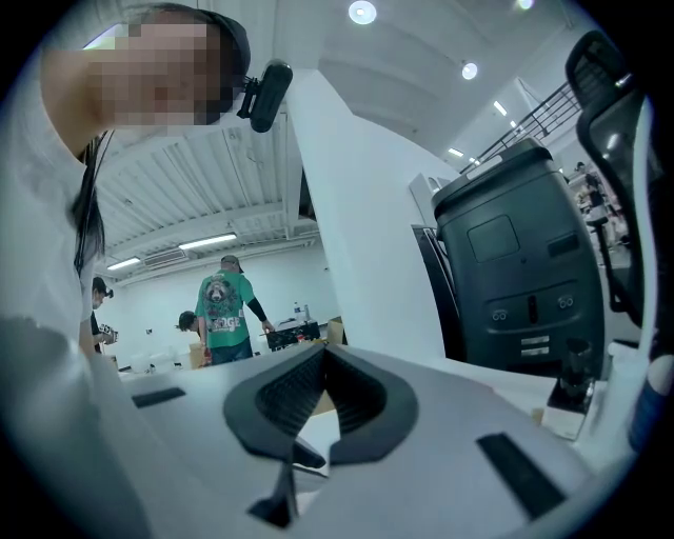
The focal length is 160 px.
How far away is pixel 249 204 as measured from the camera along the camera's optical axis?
234.2 centimetres

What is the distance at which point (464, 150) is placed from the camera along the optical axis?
3.587 meters

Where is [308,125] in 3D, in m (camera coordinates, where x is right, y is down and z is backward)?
(-0.111, -0.590, -0.525)

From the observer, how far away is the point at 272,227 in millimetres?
3140

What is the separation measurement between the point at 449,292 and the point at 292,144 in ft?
6.000

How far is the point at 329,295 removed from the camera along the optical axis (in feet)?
11.636

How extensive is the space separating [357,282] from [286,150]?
1.690m

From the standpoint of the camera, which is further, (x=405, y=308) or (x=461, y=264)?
(x=461, y=264)

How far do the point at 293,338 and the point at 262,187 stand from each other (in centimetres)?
209.6

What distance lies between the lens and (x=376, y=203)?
0.453 meters

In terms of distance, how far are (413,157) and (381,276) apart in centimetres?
212.1

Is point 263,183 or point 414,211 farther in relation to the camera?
point 263,183

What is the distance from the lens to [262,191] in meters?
2.161

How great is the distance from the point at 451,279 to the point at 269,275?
3.306 metres

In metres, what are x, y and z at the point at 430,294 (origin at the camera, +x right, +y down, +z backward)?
(0.282, 0.078, -0.428)

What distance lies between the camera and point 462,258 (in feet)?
1.581

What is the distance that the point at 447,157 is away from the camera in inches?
150.40

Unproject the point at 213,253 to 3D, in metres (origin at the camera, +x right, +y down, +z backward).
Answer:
(-2.788, -0.342, -3.129)

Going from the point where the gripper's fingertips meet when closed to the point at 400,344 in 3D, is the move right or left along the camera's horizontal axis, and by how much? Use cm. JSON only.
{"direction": "right", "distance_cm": 17.7}

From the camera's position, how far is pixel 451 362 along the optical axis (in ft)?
1.092

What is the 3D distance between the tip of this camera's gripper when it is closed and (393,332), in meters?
0.328

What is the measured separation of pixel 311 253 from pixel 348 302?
327.7 centimetres

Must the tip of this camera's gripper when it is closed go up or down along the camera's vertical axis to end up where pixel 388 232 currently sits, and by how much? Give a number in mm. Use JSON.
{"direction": "up", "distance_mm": 156}

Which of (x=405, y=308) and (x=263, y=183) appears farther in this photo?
(x=263, y=183)

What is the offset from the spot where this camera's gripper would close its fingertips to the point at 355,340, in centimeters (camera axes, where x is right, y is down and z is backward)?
(6.9, 16.7, -35.0)

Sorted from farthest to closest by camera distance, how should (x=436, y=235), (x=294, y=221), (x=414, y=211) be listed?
(x=294, y=221) > (x=414, y=211) > (x=436, y=235)

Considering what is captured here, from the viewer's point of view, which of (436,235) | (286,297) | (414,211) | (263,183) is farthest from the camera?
(286,297)
